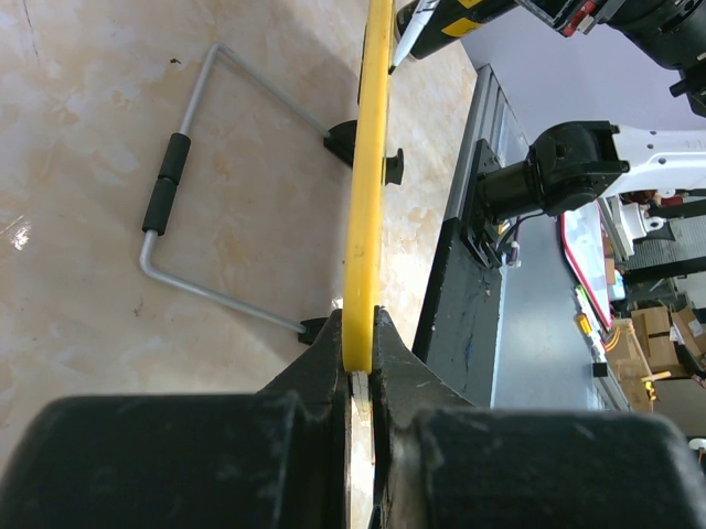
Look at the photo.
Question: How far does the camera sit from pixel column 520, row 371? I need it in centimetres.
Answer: About 52.8 cm.

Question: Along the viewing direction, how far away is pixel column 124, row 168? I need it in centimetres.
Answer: About 19.9 cm.

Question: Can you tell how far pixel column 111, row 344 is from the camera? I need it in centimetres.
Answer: About 17.9 cm.

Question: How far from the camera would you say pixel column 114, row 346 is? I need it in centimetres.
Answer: About 17.9 cm.

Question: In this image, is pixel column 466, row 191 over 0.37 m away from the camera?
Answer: Yes.

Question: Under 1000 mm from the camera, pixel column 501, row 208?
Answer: Yes.

